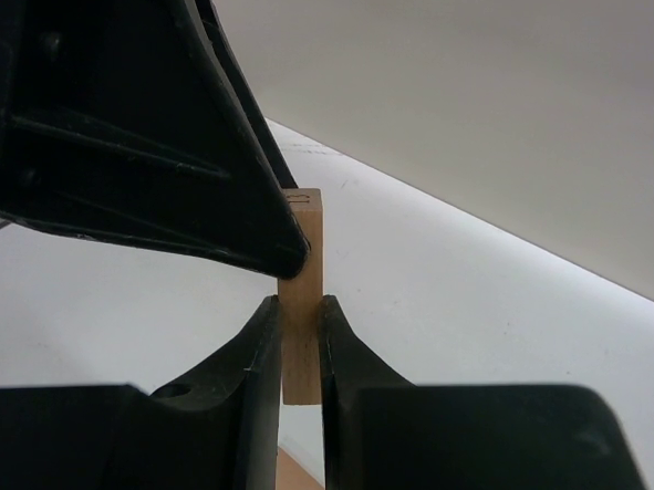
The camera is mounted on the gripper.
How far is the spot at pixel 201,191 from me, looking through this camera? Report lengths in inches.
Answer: 4.4 inches
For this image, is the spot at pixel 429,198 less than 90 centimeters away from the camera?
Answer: yes
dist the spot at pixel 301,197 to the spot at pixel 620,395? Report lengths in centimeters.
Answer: 45.8 centimeters
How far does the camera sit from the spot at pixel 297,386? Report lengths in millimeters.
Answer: 148 millimeters
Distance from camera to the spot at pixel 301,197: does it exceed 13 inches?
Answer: no
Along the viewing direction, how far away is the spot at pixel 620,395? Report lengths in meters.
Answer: 0.441 meters
